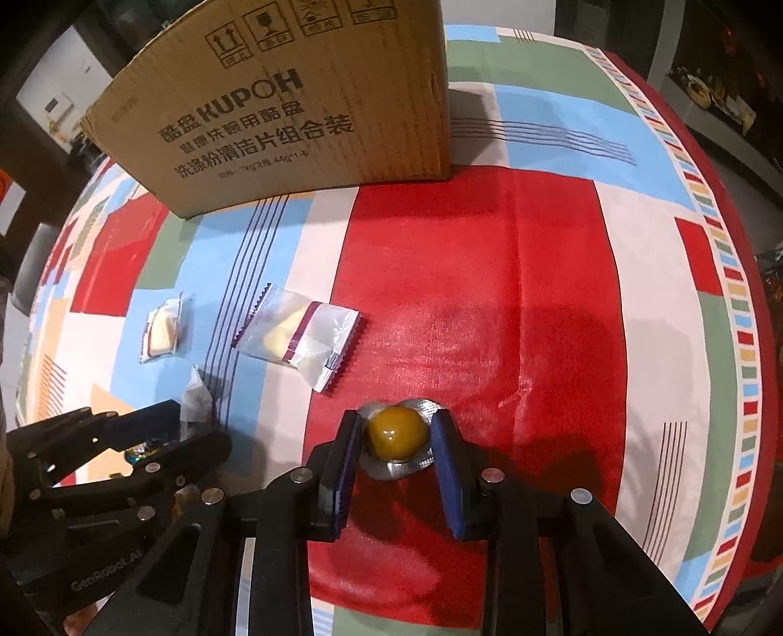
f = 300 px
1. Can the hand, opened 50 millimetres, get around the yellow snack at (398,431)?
yes
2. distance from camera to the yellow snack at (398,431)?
Estimated at 0.114 metres.
